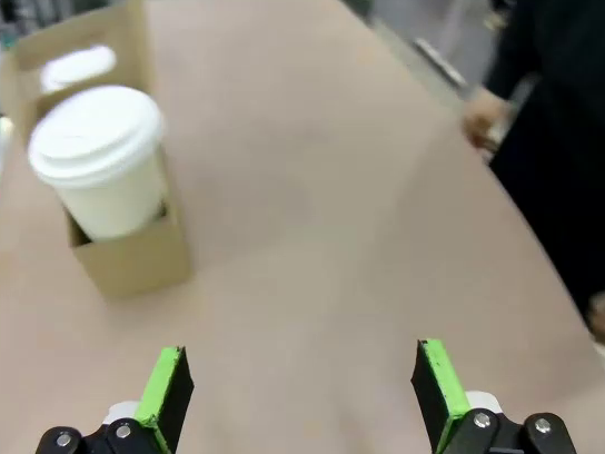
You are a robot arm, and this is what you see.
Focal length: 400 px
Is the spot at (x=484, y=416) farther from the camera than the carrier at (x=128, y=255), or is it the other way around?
carrier at (x=128, y=255)

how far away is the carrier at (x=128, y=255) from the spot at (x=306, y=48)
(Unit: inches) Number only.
18.1

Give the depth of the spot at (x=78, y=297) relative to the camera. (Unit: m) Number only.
0.341

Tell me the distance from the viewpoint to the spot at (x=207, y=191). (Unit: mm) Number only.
423

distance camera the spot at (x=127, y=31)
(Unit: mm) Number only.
259

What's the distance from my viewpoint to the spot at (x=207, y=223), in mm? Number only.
399

